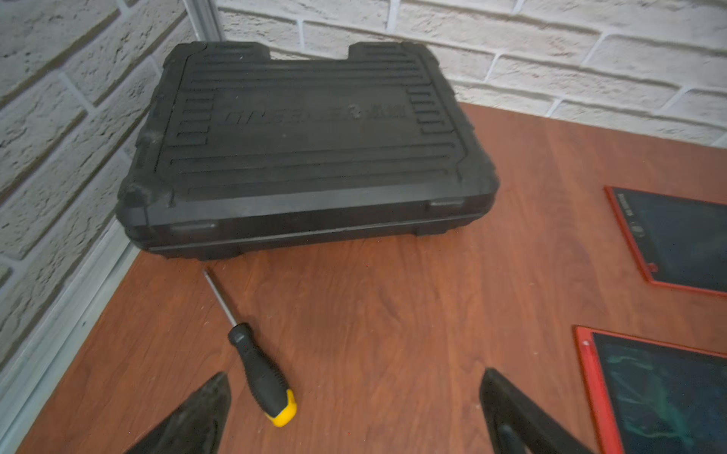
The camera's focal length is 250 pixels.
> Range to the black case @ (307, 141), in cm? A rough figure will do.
27 cm
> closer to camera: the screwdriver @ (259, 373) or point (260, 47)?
the screwdriver @ (259, 373)
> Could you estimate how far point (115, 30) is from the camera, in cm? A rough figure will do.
30 cm
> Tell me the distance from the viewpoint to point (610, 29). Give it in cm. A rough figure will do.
37 cm
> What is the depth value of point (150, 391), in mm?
223 mm
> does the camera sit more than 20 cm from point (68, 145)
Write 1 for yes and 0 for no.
1
